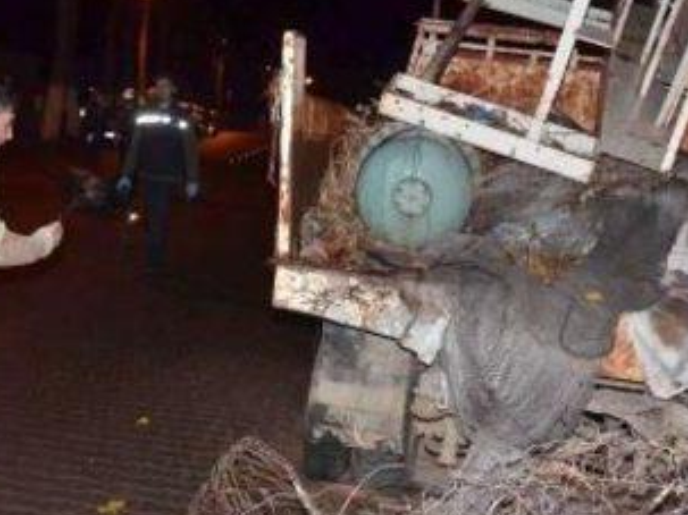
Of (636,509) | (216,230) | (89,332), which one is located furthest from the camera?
(216,230)

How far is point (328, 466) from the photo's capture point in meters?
5.95

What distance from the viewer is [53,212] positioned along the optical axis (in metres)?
17.9

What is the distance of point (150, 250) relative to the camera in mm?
12434

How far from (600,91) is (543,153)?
4.33 feet

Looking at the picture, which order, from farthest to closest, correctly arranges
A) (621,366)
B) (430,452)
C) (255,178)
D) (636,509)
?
1. (255,178)
2. (430,452)
3. (621,366)
4. (636,509)

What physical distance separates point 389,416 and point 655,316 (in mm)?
1338

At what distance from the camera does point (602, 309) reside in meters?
4.93

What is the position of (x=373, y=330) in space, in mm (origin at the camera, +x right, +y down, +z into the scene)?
(121, 301, 5230)

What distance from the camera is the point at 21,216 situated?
17.1m

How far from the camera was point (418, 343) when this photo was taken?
5.13 meters

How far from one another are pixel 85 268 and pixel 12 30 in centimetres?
4373

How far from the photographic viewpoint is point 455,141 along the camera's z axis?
226 inches

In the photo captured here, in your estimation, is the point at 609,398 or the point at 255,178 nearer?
the point at 609,398

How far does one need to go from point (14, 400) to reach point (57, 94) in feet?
116

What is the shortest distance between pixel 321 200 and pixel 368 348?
851 mm

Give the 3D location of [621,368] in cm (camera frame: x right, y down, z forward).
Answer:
(109, 44, 502)

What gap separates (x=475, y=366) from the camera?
4976 mm

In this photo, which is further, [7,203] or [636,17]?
[7,203]

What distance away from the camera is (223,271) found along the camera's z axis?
13.3 m

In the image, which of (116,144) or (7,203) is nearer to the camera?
(7,203)

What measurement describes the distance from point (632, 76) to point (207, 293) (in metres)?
5.66

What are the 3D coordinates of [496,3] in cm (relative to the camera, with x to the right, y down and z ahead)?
(84, -140, 712)
